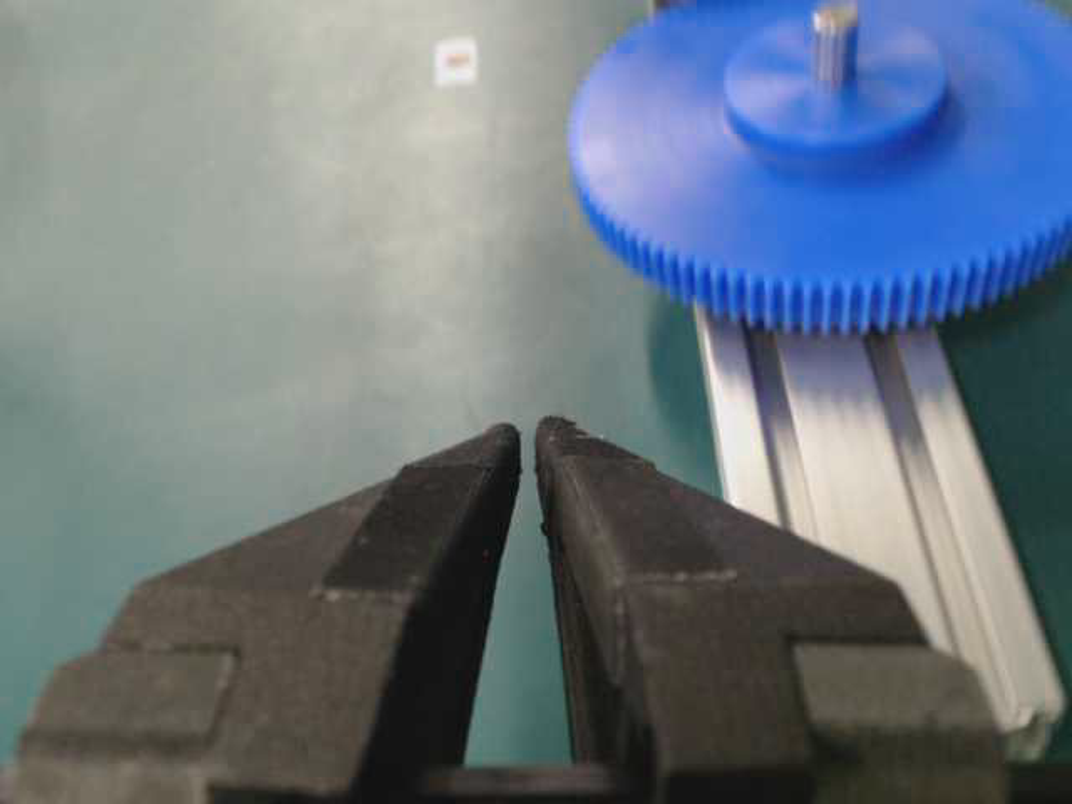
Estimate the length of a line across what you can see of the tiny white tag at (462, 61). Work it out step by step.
Real size: about 1.9 cm
Edges: (434, 61), (478, 61)
Size in the image = 478 - 434 = 44 px
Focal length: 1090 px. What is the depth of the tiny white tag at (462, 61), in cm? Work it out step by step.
Depth = focal length * real size / size in the image = 1090 * 1.9 / 44 = 47.1 cm
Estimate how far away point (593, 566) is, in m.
0.108
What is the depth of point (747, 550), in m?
0.094
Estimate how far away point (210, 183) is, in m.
0.431
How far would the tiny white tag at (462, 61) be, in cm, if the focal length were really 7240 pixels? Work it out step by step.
Depth = focal length * real size / size in the image = 7240 * 1.9 / 44 = 312.6 cm
